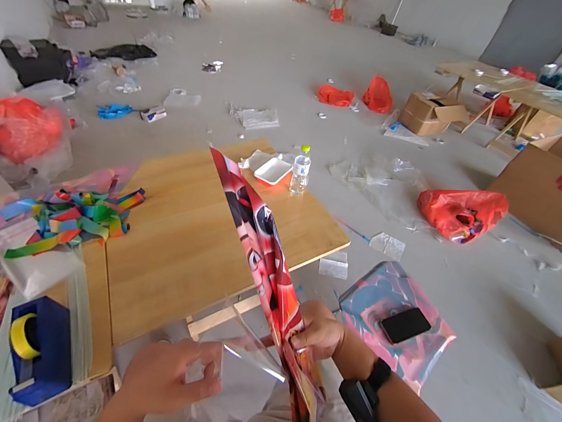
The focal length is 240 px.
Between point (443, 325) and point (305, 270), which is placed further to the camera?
point (305, 270)

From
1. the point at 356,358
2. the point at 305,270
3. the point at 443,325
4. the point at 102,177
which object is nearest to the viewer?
the point at 356,358

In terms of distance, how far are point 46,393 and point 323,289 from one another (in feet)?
3.884

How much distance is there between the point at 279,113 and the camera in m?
2.701

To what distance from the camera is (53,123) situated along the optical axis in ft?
6.589

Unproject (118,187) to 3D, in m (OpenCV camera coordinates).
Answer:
(-0.703, -0.104, 1.061)

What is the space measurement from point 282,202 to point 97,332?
2.525ft

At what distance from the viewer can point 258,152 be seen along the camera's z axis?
4.186 ft

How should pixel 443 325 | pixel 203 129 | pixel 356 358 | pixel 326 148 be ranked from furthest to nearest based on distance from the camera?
pixel 203 129 > pixel 326 148 > pixel 443 325 > pixel 356 358

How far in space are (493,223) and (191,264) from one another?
181.4 cm

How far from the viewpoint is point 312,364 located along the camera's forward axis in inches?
18.65

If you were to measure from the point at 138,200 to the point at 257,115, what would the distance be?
77.00 inches

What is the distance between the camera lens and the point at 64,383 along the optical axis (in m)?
0.591

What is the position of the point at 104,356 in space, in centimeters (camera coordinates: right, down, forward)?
(-46.7, 38.5, 64.8)

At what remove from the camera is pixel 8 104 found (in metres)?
1.912

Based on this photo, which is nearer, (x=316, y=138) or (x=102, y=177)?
(x=102, y=177)

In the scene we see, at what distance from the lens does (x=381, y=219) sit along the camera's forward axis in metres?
1.821

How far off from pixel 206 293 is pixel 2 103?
247.9 centimetres

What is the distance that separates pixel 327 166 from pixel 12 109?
2.532 metres

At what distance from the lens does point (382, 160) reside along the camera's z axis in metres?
2.162

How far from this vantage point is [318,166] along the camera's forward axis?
2181mm

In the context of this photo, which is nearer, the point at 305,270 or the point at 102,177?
the point at 102,177

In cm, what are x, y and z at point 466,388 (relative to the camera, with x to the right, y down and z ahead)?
(100.6, 96.1, 132.8)
